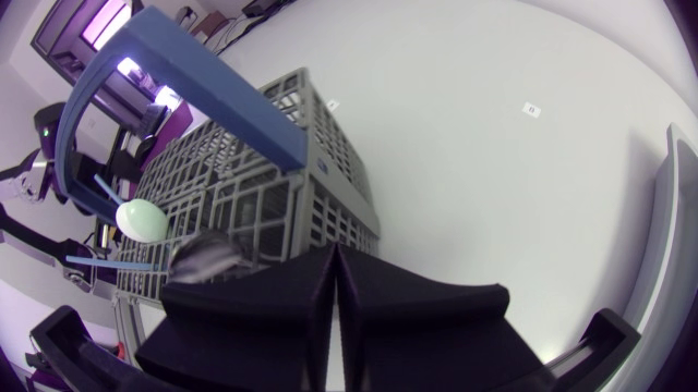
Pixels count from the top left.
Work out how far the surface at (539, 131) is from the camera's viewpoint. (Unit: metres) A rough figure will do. Approximately 0.17 m.
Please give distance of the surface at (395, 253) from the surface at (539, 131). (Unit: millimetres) About 175 mm.
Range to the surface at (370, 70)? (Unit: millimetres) Depth: 304 mm.
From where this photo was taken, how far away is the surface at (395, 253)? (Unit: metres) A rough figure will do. The surface at (395, 253) sits about 0.19 m away.
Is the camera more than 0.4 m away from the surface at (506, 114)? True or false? False.
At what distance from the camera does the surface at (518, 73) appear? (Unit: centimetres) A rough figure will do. It's about 20 cm away.
